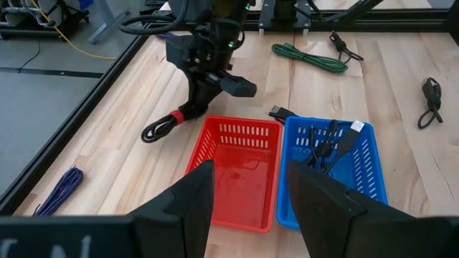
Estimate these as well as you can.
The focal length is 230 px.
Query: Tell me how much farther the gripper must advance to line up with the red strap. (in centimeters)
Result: 28.3
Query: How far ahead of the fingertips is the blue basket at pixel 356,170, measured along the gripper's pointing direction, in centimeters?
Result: 18.7
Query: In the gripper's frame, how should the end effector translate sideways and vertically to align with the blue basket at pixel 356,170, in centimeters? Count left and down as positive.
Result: (-16.2, 10.6)
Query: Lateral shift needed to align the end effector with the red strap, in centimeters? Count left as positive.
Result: 10.5
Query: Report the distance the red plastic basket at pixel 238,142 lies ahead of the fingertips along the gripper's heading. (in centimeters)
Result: 24.6
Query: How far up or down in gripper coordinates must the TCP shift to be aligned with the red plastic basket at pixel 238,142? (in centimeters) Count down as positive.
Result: 8.8
